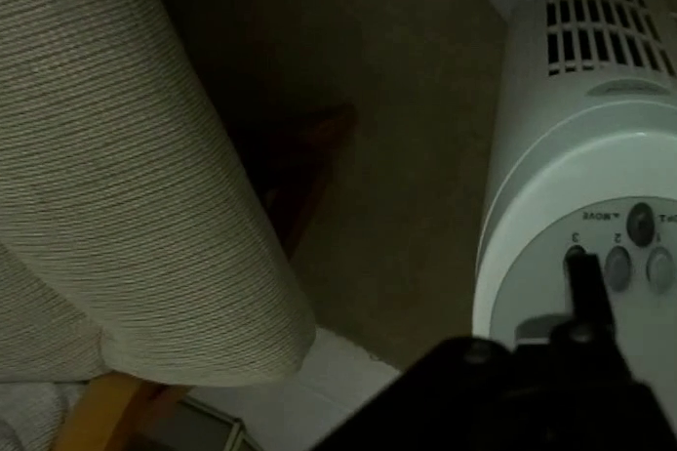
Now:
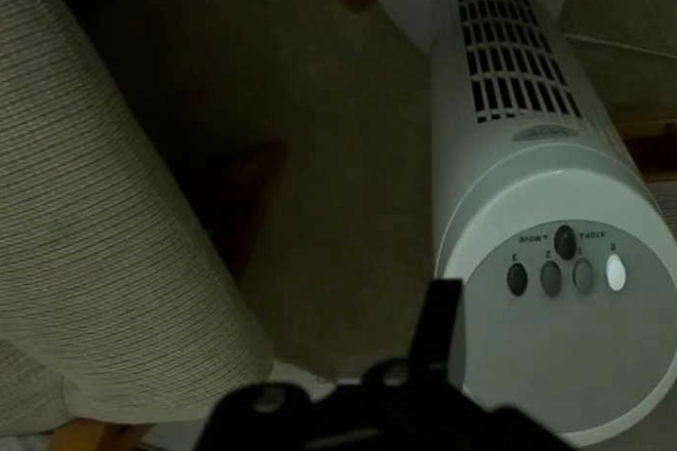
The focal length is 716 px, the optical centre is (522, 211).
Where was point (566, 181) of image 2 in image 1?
[649, 146]
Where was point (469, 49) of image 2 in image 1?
[550, 0]
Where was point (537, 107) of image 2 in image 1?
[622, 61]
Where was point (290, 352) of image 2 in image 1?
[345, 326]
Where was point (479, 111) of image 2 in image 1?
[552, 64]
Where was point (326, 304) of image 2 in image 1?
[385, 279]
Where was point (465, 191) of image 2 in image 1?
[522, 152]
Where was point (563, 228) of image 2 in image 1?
[639, 207]
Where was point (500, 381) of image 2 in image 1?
hidden
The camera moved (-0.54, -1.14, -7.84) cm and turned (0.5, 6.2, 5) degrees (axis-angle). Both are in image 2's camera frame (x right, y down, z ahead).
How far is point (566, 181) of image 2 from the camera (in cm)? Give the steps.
In image 1: (649, 146)
Lens distortion: small
Corrected for the turn = (649, 146) rotated by (-0.5, -6.2, -5) degrees = (565, 146)
Shift in y = 146 - 181 = -35 px
Pixels from centre = 146 - 211 = -65 px
Depth = (focal length · move down - pixels from centre · move ahead) / shift = (716 · (-1.14) - (-65) · (-7.84)) / (-35) = (-816.24 - 509.6) / (-35) = -1325.84 / (-35) = 37.9 cm
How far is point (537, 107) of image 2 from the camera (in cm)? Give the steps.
In image 1: (622, 61)
Lens distortion: small
Corrected for the turn = (622, 61) rotated by (-0.5, -6.2, -5) degrees = (531, 64)
Shift in y = 64 - 107 = -43 px
Pixels from centre = 64 - 211 = -147 px
Depth = (focal length · move down - pixels from centre · move ahead) / shift = (716 · (-1.14) - (-147) · (-7.84)) / (-43) = (-816.24 - 1152.48) / (-43) = -1968.72 / (-43) = 45.8 cm
